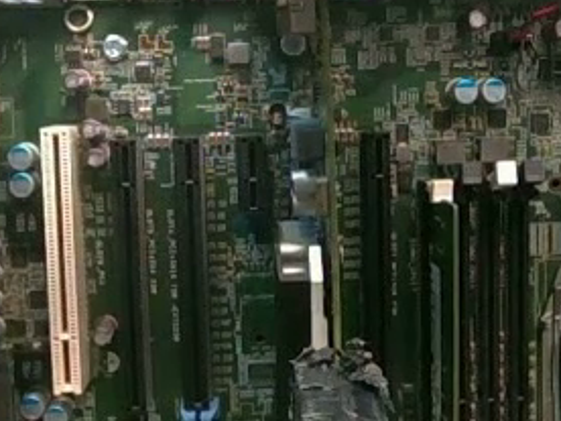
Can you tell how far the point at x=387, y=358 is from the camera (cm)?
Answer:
about 27.6 cm
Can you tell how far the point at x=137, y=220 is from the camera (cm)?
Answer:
about 26.2 cm
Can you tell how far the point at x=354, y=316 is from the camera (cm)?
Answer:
about 27.5 cm
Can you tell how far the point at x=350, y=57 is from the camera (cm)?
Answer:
about 26.4 cm
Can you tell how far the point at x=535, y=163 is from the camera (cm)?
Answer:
about 25.4 cm
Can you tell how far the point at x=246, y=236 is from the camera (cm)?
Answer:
about 27.1 cm
